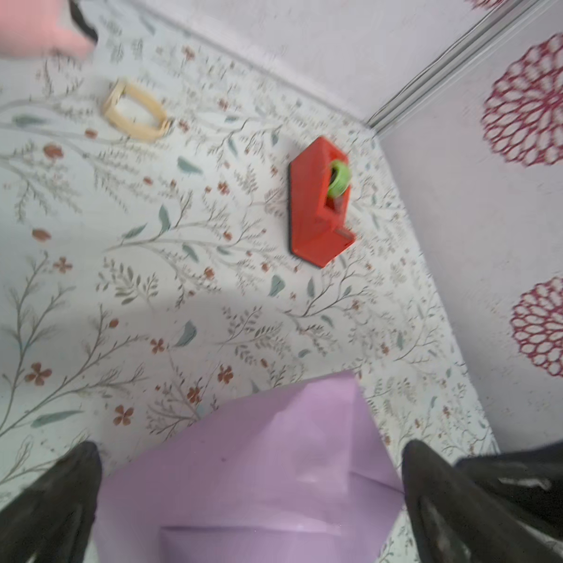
End effector frame, image vertical: up or down toward the lilac paper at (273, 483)?
=> down
How far in front of the end effector tip, along its axis, is the red tape dispenser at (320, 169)? Give it in mm.
=> 363 millimeters
how far in front of the tool tip is the pink plush toy, along the approach
Give it in mm.
=> 224 millimeters
If I'm looking through this camera, how far away is the lilac paper? Give it in mm.
=> 135 millimeters
How should I move, left or right, to get my gripper in line with the pink plush toy?
=> left
Where's the red tape dispenser relative to the claw, left or right?
=> right
